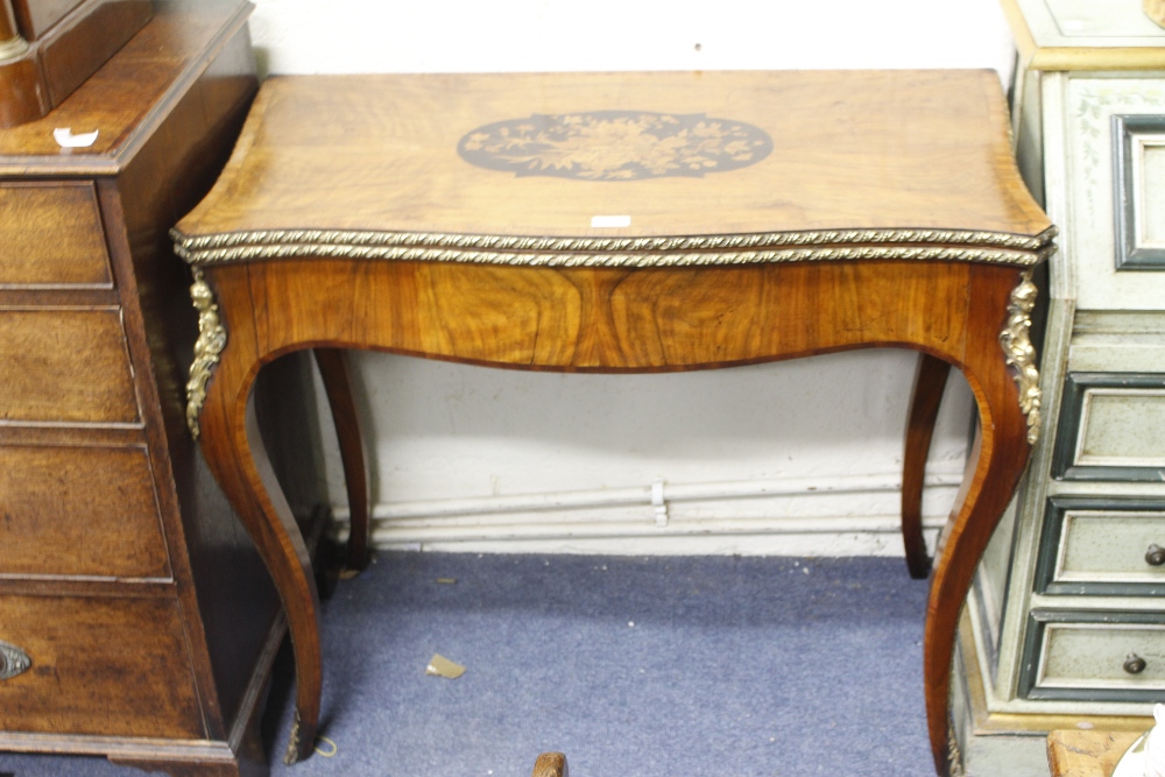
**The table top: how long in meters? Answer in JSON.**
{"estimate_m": 0.87}

